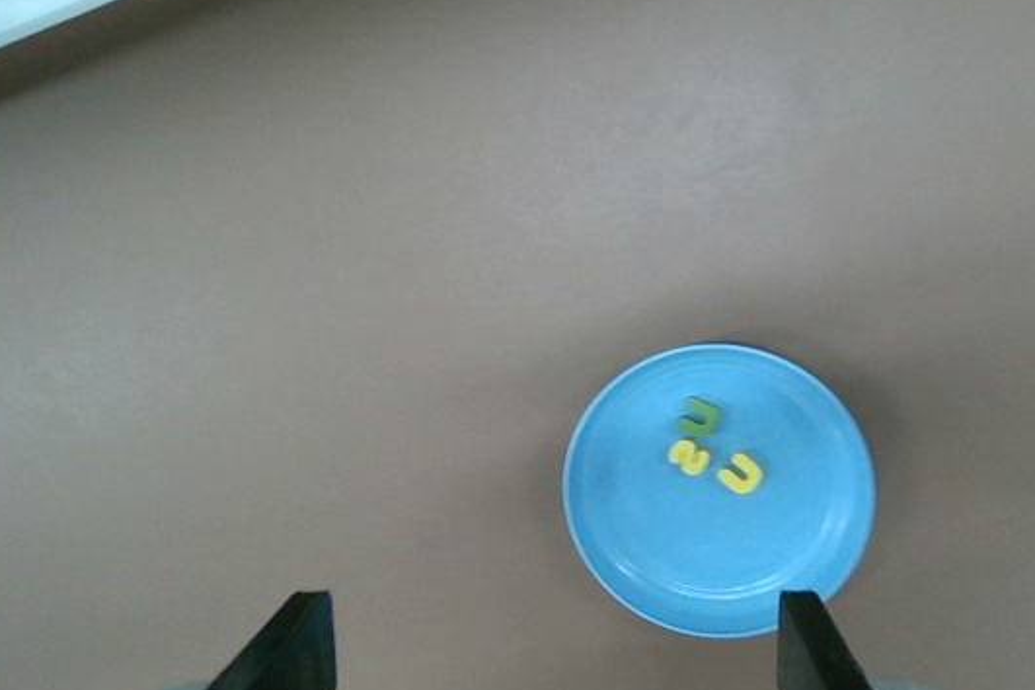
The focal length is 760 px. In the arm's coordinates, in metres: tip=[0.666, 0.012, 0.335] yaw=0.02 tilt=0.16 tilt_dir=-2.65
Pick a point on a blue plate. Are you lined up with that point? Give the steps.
Blue plate: at (720, 488)
Where the gripper would land: (666, 332)
Error right in the image: about 0.035 m
Error up in the image: about -0.103 m
Image right, in the arm's axes = (cos(yaw), sin(yaw)) = (cos(0.02), sin(0.02)) = (1.000, 0.020)
Image up, in the arm's axes = (-sin(yaw), cos(yaw)) = (-0.020, 1.000)
Move = error right * image right + error up * image up = 0.035 * (1.000, 0.020) + (-0.103) * (-0.020, 1.000) = (0.037, -0.102) m
New position = tip + move = (0.666, 0.012) + (0.037, -0.102) = (0.703, -0.090) m
Distance to move = sqrt(0.037^2 + (-0.102)^2) = 0.109 m
Lined up (within 0.02 m)? 0.109 >= 0.02, so no
